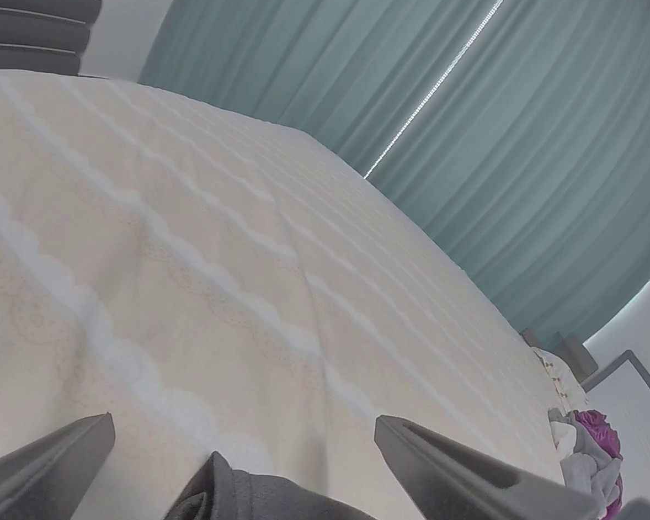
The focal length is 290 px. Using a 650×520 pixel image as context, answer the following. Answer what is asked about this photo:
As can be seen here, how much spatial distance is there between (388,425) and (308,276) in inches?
5.88

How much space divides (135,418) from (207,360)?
0.137 feet

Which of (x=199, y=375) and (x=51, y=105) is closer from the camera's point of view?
(x=199, y=375)

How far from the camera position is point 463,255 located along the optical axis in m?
1.526

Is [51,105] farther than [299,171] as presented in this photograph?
No

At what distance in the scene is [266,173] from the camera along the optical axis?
0.364 m

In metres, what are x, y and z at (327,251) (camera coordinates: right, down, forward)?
(0.003, -0.008, 0.297)

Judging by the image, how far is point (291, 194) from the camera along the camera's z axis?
362 millimetres

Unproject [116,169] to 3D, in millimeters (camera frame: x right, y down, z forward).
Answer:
(-142, -68, 162)

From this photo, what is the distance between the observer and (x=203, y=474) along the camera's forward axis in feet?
0.247

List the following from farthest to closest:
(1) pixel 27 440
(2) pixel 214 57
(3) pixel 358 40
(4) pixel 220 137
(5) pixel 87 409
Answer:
(2) pixel 214 57
(3) pixel 358 40
(4) pixel 220 137
(5) pixel 87 409
(1) pixel 27 440

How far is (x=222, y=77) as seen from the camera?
1.479 metres

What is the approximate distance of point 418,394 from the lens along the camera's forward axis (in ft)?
0.714

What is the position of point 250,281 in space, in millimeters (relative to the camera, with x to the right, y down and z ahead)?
(-45, 13, 173)

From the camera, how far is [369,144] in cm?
145.5

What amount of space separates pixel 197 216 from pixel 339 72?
4.973 feet

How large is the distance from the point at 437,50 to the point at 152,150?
5.073ft

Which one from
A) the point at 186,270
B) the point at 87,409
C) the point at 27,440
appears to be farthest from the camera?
the point at 186,270

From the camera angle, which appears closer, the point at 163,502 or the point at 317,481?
the point at 163,502

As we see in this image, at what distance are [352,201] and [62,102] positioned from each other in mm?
531

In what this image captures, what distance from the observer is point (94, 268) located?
99 mm

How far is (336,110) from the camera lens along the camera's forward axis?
1432mm

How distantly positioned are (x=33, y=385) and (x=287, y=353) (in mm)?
118
